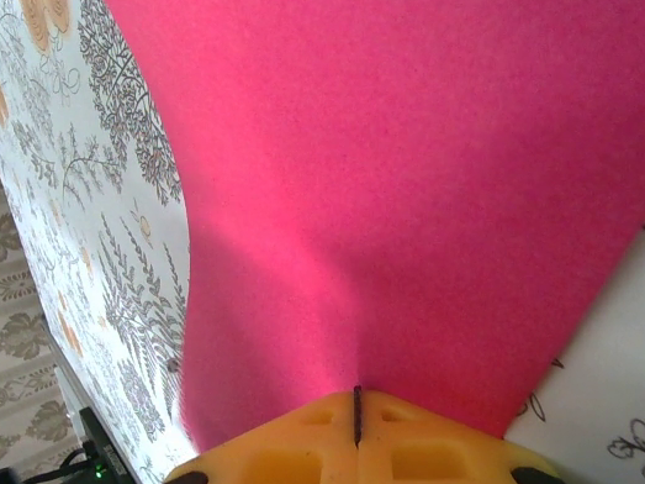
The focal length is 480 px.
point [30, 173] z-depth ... 34.4 cm
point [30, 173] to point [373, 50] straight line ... 34.9 cm
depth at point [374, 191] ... 7.4 cm
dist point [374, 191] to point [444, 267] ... 1.6 cm
